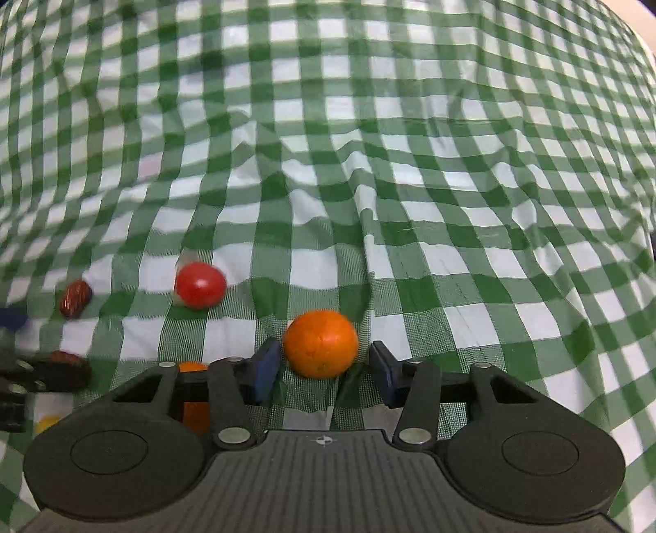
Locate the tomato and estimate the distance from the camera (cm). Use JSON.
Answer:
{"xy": [200, 284], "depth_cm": 17.3}

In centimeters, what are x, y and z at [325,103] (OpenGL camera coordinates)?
(0.0, 20.7, -33.3)

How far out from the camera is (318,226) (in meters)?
0.228

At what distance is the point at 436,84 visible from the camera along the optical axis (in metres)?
0.320

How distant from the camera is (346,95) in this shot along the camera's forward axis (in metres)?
0.332

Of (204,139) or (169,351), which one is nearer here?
(169,351)

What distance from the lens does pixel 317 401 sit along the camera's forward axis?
0.142m

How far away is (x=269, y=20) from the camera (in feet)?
0.936

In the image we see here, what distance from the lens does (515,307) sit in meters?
0.184

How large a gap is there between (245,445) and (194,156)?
325 millimetres

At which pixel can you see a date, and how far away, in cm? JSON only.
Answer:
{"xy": [74, 298], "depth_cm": 17.0}

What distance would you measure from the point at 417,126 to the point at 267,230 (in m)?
0.237

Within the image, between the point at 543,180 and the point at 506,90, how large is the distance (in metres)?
0.153

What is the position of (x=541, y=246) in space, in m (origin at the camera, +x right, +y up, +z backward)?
(0.198, 0.026, -0.230)

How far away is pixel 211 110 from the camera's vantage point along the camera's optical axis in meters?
0.309

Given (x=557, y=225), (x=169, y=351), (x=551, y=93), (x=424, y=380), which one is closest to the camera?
(x=424, y=380)

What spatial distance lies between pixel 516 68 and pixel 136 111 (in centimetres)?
54.0

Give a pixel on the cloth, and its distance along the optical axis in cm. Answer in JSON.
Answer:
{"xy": [369, 163], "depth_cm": 28.4}

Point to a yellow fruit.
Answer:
(48, 422)

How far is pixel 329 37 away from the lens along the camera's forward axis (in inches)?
11.95

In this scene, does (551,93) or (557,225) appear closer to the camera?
(557,225)
